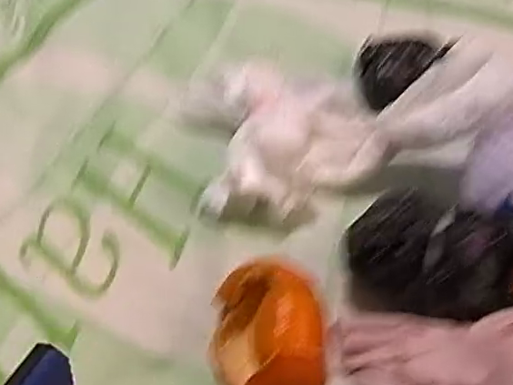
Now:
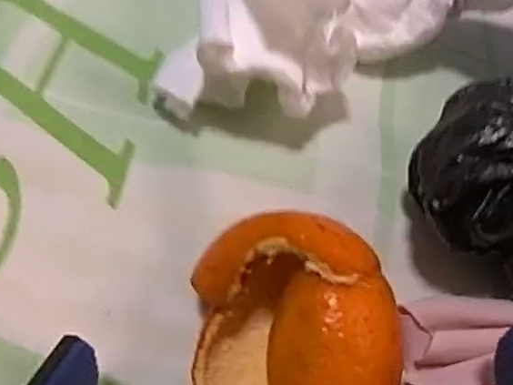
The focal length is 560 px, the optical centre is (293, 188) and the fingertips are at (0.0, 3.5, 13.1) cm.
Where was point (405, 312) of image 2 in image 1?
[337, 323]
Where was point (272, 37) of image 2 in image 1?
[268, 173]
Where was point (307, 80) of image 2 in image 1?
[287, 199]
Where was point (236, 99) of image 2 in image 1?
[247, 210]
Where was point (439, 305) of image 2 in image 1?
[359, 319]
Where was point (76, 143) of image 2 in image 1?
[155, 229]
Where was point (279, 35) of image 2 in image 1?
[272, 172]
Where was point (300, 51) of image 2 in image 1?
[286, 181]
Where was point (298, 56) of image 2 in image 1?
[285, 185]
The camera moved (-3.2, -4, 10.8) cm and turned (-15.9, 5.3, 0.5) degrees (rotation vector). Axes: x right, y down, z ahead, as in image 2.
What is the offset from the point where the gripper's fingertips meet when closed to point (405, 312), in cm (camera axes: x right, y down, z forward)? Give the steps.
Match in image 1: (337, 323)
Lens distortion: small
Corrected for the turn = (337, 323) rotated by (15.9, -5.3, -0.5) degrees = (285, 165)
Shift in y = 165 - 312 = -147 px
Pixels from centre = 165 - 188 = -23 px
Depth = (focal length * move down - pixels from centre * move ahead) / shift = (560 * (-4) - (-23) * 10.8) / (-147) = (-2240 - (-248.4)) / (-147) = -1991.6 / (-147) = 13.5 cm
Right of the camera = (x - centre x) * depth / focal length = (405 - 293) * 13.5 / 560 = 2.7 cm
Down from the camera = (y - centre y) * depth / focal length = (312 - 188) * 13.5 / 560 = 3.0 cm
Offset = (right, down, depth) - fingertips = (2.7, 3.0, 13.5) - (0.0, 3.5, 13.1) = (2.7, -0.5, 0.4) cm
If I closed now, would that point be between the fingertips? maybe
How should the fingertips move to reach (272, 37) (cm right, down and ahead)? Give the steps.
Match in image 1: (268, 173)
Lens distortion: small
Corrected for the turn = (268, 173) rotated by (15.9, -5.3, -0.5) degrees = (212, 12)
Shift in x = 212 - 272 = -60 px
Pixels from centre = 212 - 293 = -81 px
Depth = (focal length * move right - pixels from centre * move ahead) / shift = (560 * (-3.2) - (-81) * 10.8) / (-60) = (-1792 - (-874.8)) / (-60) = -917.2 / (-60) = 15.3 cm
Right of the camera = (x - centre x) * depth / focal length = (272 - 293) * 15.3 / 560 = -0.6 cm
Down from the camera = (y - centre y) * depth / focal length = (37 - 188) * 15.3 / 560 = -4.1 cm
Offset = (right, down, depth) - fingertips = (-0.6, -4.1, 15.3) - (0.0, 3.5, 13.1) = (-0.6, -7.6, 2.2) cm
If I closed now, would that point be between the fingertips? no
